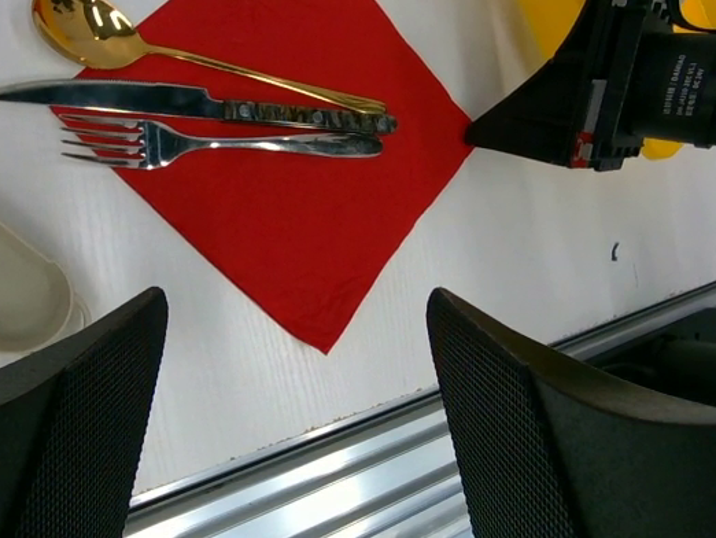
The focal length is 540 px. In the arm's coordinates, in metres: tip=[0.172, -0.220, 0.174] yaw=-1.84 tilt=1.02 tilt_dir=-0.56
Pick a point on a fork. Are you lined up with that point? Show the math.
Fork: pixel (139, 143)
Spot straight below the gripper: (173, 294)
Offset right in the image ~ -0.021 m
Offset up in the image ~ 0.079 m
Image right, in the arm's axes = (cos(yaw), sin(yaw)) = (cos(-1.84), sin(-1.84)) = (-0.266, -0.964)
Image up, in the arm's axes = (-sin(yaw), cos(yaw)) = (0.964, -0.266)
Move = offset right * image right + offset up * image up = -0.021 * (-0.266, -0.964) + 0.079 * (0.964, -0.266) = (0.082, -0.001) m
New position = tip + move = (0.172, -0.220) + (0.082, -0.001) = (0.254, -0.221) m
Distance to move = sqrt(0.082**2 + (-0.001)**2) = 0.082 m
Lined up (within 0.02 m)? 0.082 >= 0.02, so no
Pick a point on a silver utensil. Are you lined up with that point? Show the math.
Silver utensil: pixel (93, 95)
Spot straight below the gripper: (173, 294)
Offset right in the image ~ -0.045 m
Offset up in the image ~ 0.102 m
Image right, in the arm's axes = (cos(yaw), sin(yaw)) = (cos(-1.84), sin(-1.84)) = (-0.266, -0.964)
Image up, in the arm's axes = (-sin(yaw), cos(yaw)) = (0.964, -0.266)
Move = offset right * image right + offset up * image up = -0.045 * (-0.266, -0.964) + 0.102 * (0.964, -0.266) = (0.110, 0.016) m
New position = tip + move = (0.172, -0.220) + (0.110, 0.016) = (0.282, -0.204) m
Distance to move = sqrt(0.110**2 + 0.016**2) = 0.111 m
Lined up (within 0.02 m)? 0.111 >= 0.02, so no
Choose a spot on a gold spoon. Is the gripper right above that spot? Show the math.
Gold spoon: pixel (76, 19)
Spot straight below the gripper: (173, 294)
Offset right in the image ~ -0.055 m
Offset up in the image ~ 0.131 m
Image right, in the arm's axes = (cos(yaw), sin(yaw)) = (cos(-1.84), sin(-1.84)) = (-0.266, -0.964)
Image up, in the arm's axes = (-sin(yaw), cos(yaw)) = (0.964, -0.266)
Move = offset right * image right + offset up * image up = -0.055 * (-0.266, -0.964) + 0.131 * (0.964, -0.266) = (0.141, 0.018) m
New position = tip + move = (0.172, -0.220) + (0.141, 0.018) = (0.313, -0.202) m
Distance to move = sqrt(0.141**2 + 0.018**2) = 0.142 m
Lined up (within 0.02 m)? 0.142 >= 0.02, so no
